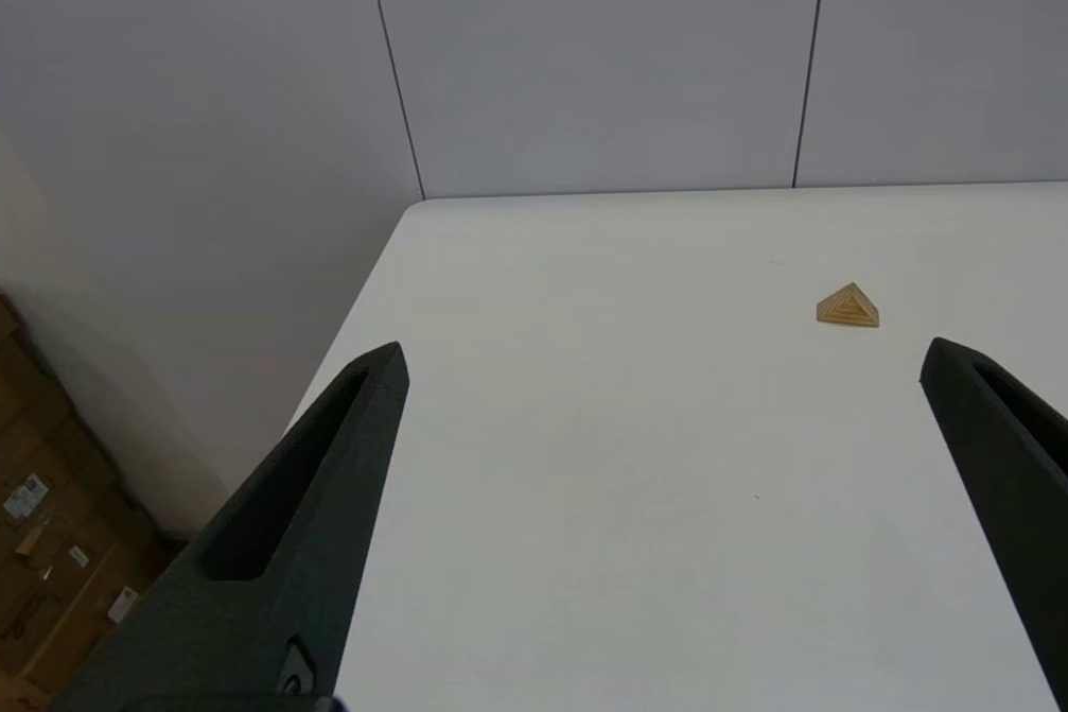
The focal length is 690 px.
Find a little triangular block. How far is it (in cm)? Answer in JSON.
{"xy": [848, 309], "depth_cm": 53.8}
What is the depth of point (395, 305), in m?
0.572
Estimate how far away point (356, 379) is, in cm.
10.2
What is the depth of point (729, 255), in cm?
62.3
